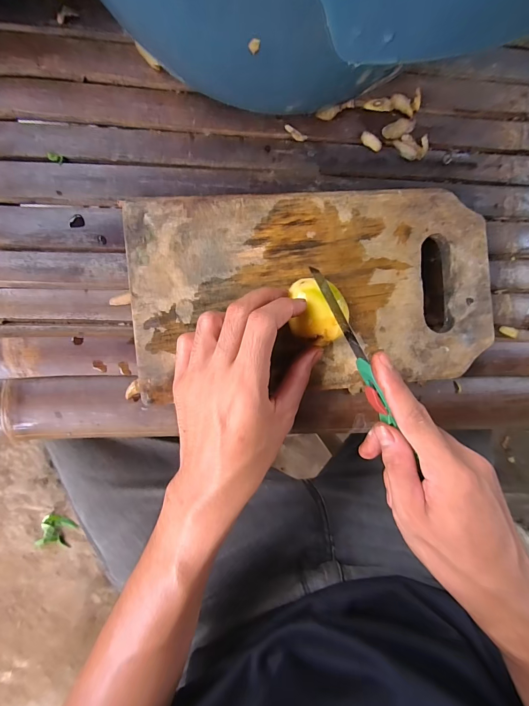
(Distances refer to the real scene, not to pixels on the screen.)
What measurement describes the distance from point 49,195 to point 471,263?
0.337m

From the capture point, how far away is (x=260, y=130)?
26.6 cm

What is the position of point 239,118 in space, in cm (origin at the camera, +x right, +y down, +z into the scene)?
(-2.0, -18.7, 26.3)

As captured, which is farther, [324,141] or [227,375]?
[324,141]

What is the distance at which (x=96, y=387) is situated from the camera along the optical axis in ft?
0.863

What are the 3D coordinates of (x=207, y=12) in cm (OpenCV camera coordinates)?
(-3.1, -18.4, 17.8)

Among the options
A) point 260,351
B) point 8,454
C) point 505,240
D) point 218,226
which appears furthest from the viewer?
point 8,454

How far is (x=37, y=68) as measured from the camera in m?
0.246

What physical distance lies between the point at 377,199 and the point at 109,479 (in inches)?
14.14

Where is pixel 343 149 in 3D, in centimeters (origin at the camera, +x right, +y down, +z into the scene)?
(6.6, -16.8, 27.2)

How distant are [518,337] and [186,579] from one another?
1.081 feet

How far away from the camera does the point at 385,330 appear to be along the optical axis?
0.262 metres

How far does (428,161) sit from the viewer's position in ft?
0.920

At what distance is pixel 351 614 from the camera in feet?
0.909

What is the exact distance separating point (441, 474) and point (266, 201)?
22.2 centimetres

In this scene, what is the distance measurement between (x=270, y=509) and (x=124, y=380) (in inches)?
8.18

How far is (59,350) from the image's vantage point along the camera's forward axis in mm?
254

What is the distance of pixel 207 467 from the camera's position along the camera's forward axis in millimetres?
206

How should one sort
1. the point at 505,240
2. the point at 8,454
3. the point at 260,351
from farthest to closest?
the point at 8,454, the point at 505,240, the point at 260,351

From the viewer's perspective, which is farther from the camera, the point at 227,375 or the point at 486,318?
the point at 486,318

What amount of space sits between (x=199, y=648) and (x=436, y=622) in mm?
212

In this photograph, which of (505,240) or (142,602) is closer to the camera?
(142,602)

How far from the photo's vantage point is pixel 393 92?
27.2 cm
